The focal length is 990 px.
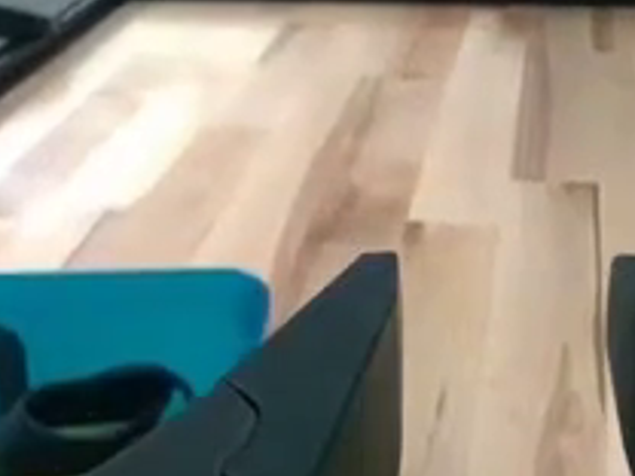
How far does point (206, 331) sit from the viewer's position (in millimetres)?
310

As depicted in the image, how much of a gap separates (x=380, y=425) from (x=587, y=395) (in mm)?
232

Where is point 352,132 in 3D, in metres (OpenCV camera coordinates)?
(0.018, -0.050, 0.468)

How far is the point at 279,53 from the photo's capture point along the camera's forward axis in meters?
0.554

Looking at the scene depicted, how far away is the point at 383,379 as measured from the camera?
86mm

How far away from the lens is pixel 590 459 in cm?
28.0

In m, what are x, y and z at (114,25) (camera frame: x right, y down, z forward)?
(-0.124, -0.132, 0.615)

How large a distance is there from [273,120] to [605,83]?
0.169 meters

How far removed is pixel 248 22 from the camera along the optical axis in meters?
0.600

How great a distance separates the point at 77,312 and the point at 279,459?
0.262 meters

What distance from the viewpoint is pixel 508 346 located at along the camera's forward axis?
1.063 ft

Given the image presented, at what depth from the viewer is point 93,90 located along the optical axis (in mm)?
537

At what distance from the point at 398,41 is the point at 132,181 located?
183 millimetres

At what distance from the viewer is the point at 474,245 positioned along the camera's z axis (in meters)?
0.377

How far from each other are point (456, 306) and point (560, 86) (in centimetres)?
19.0

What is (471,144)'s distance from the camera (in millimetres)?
445

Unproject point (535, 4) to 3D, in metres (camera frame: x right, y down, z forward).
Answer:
(0.143, -0.152, 0.625)
